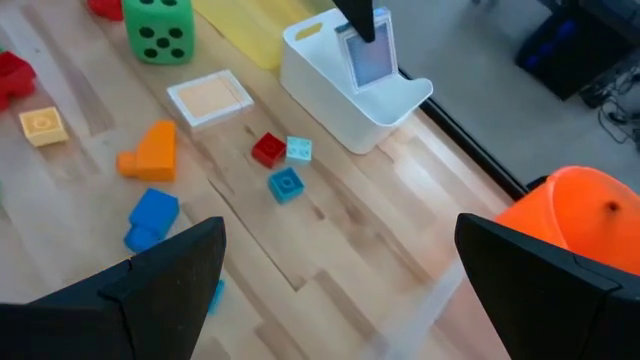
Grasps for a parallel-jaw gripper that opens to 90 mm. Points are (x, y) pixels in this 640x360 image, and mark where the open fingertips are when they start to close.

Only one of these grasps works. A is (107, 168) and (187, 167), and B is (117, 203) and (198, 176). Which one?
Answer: A

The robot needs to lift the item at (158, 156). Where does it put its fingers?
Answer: [[108, 164], [187, 147]]

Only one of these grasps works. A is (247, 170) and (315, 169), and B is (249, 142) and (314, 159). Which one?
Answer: B

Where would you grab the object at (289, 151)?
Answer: [[246, 148], [312, 158]]

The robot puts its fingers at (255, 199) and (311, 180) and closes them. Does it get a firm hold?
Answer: Yes

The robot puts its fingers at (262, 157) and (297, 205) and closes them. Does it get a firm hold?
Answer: No

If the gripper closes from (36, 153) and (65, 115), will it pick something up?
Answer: Yes

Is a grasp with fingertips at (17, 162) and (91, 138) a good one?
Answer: No

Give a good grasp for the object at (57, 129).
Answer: [[18, 138], [77, 125]]

